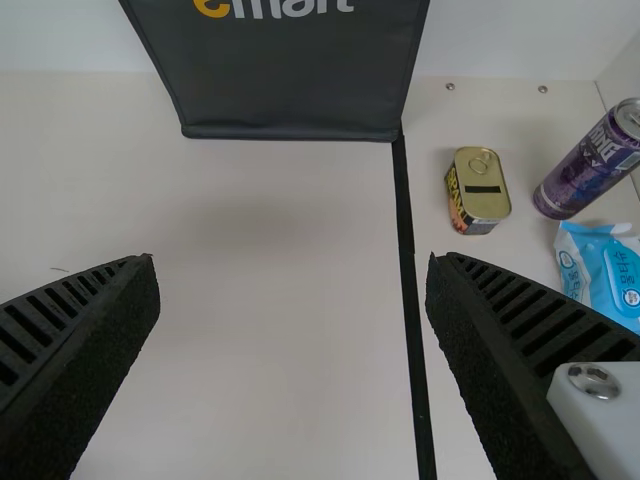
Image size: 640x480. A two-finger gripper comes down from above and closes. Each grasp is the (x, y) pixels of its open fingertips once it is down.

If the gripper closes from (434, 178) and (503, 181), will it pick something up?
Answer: Yes

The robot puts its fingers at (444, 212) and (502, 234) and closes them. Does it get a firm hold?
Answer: Yes

